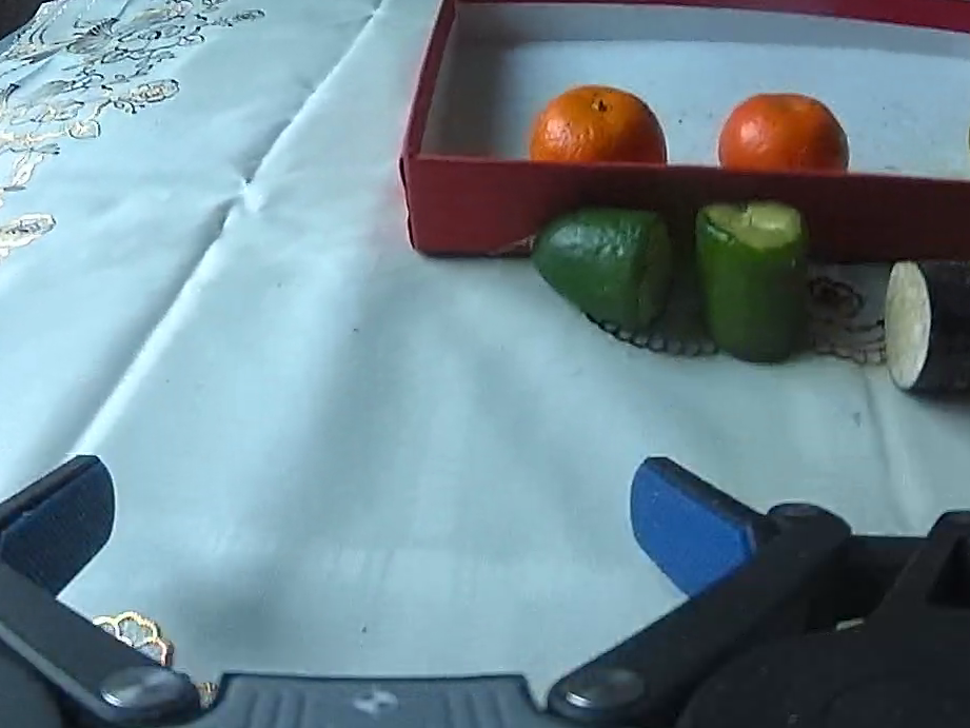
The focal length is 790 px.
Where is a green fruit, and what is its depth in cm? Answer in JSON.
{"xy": [604, 262], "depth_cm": 19.7}
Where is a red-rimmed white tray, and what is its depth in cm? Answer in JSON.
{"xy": [902, 67], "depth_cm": 31.8}
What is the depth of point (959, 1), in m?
0.313
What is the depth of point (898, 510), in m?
0.143
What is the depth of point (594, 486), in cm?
16.5
